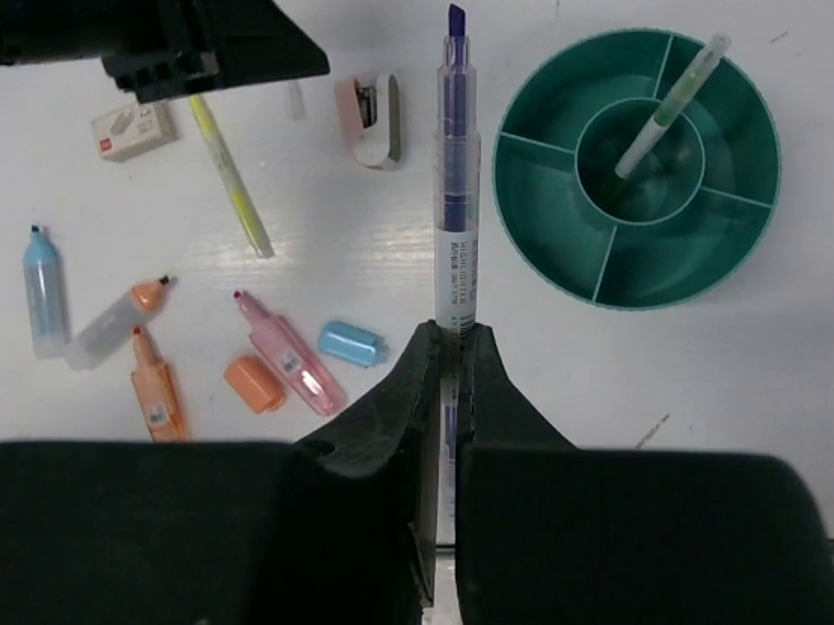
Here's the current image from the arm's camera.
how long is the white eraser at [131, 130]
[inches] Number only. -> 2.3
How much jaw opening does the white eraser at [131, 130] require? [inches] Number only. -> 1.3
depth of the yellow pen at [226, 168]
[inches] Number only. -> 17.1
